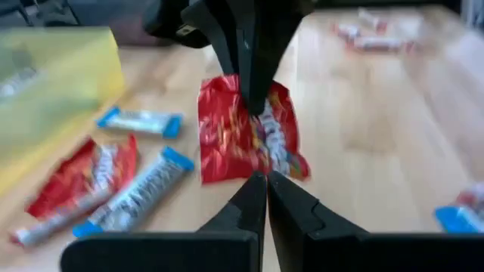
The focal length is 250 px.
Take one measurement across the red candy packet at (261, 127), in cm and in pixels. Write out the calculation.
Actual size ≈ 6.4 cm
Edges: (198, 130), (297, 126)
Size in the image = sqrt((297 - 198)^2 + (130 - 126)^2) = 99 px
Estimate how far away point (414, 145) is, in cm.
21.4
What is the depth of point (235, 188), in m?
0.20
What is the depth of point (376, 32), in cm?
41.0
